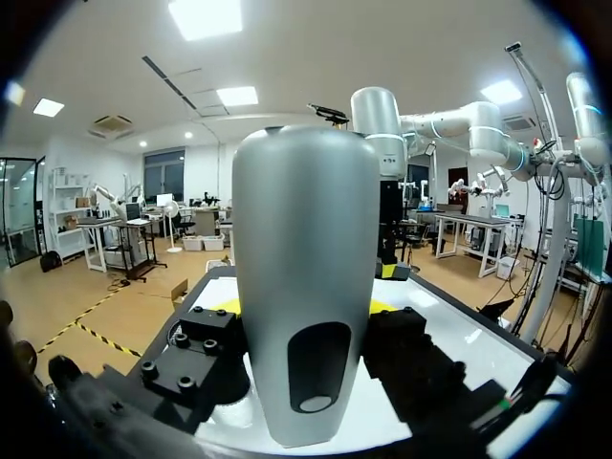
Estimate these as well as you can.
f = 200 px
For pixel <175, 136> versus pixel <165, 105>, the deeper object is pixel <175, 136>.
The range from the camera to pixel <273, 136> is 6 centimetres.
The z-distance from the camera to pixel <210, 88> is 222 centimetres.
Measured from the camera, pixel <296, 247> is 6 centimetres away.
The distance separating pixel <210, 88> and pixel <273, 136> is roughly 320 centimetres.
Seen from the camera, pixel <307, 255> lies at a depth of 6 centimetres.
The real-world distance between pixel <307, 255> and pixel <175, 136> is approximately 529 centimetres.
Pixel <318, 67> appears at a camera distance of 198 centimetres.
